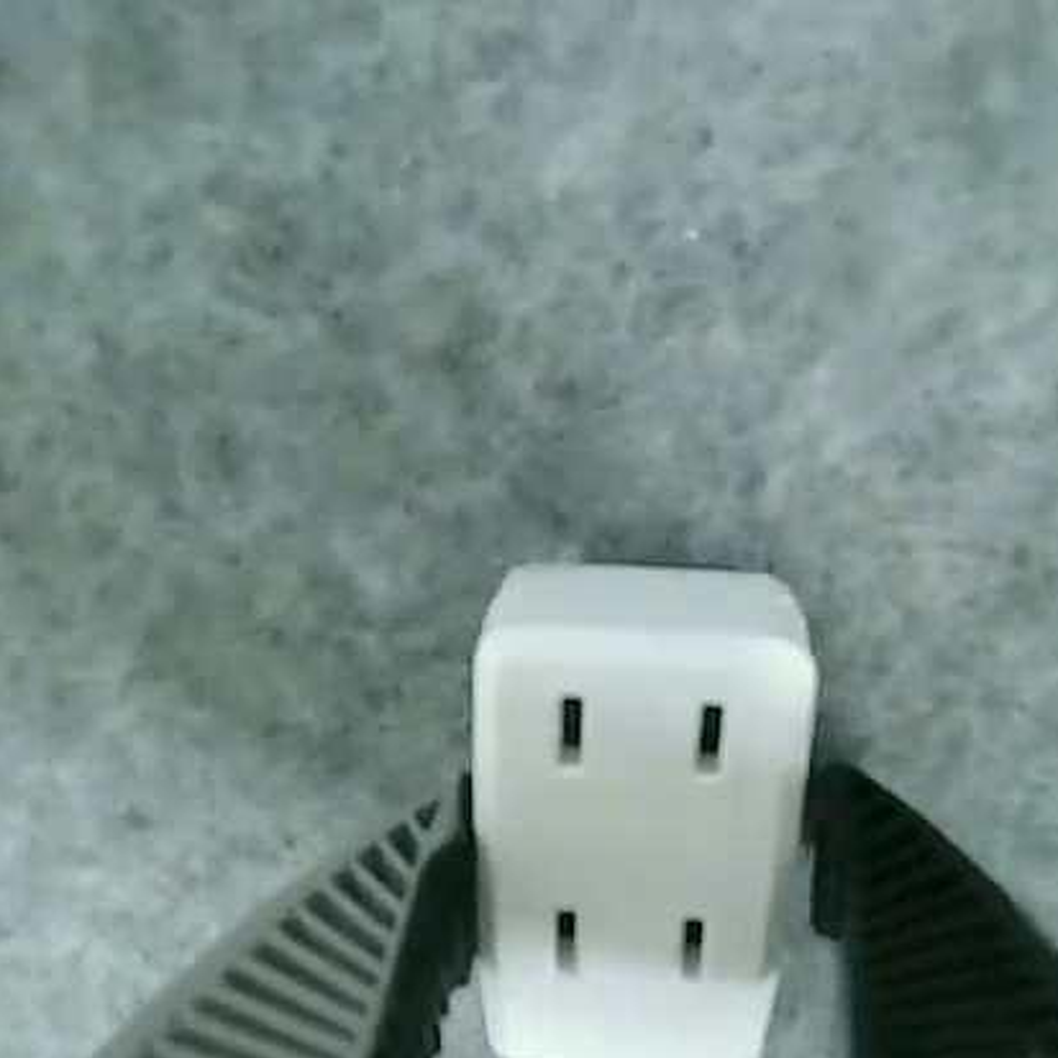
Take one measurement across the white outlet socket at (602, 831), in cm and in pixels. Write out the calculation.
Real span ≈ 3.0 cm
Opposite edges: (475, 828), (797, 838)
Span in pixels = √((797 − 475)² + (838 − 828)²) = 322 px
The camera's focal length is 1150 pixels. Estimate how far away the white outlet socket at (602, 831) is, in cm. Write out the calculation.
Distance = focal length × real span / span in pixels = 1150 × 3.0 / 322 = 10.7 cm
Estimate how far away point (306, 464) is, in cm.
11.5
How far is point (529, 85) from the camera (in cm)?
10.2
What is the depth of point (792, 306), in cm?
10.7
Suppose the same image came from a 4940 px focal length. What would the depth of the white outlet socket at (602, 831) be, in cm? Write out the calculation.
Distance = focal length × real span / span in pixels = 4940 × 3.0 / 322 = 46.0 cm
